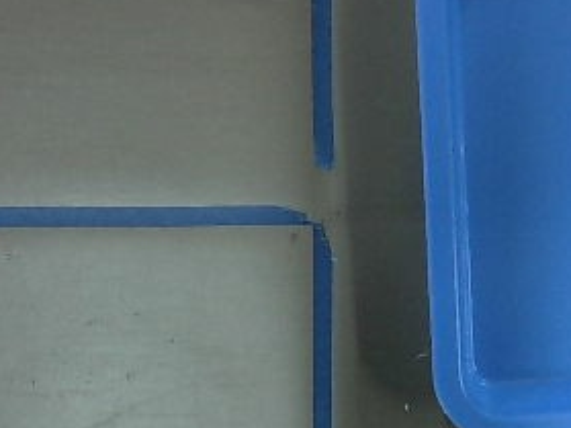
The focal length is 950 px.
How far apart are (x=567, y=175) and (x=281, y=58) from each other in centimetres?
15.7

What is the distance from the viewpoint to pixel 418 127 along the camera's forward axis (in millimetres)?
481

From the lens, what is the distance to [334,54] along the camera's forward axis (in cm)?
47.9

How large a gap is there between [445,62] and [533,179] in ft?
0.266

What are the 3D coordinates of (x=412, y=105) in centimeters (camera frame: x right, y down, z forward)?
(6.4, -5.4, 48.1)

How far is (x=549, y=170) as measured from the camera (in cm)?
48.2

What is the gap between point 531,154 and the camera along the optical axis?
481 millimetres

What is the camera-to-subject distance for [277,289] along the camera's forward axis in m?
0.489

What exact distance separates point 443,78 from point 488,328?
0.436ft

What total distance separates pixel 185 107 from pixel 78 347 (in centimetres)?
13.5

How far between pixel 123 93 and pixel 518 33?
19.9 centimetres

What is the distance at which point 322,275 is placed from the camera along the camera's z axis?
48.8 cm

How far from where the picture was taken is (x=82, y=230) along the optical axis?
0.488 meters

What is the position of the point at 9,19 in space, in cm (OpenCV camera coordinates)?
(-13.5, -9.5, 47.9)

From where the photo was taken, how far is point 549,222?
1.588ft

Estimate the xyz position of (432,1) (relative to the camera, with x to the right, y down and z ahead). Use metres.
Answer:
(0.069, -0.098, 0.446)

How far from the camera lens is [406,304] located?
1.604ft

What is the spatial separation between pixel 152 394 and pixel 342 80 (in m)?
0.189
